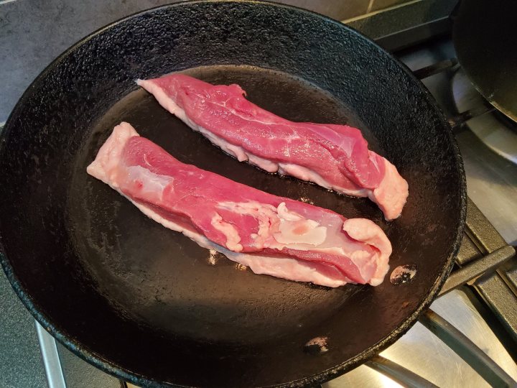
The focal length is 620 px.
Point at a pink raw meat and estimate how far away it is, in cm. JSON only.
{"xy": [243, 218], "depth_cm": 34.8}
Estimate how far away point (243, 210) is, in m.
0.349
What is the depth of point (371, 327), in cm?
32.2
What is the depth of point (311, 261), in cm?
33.9
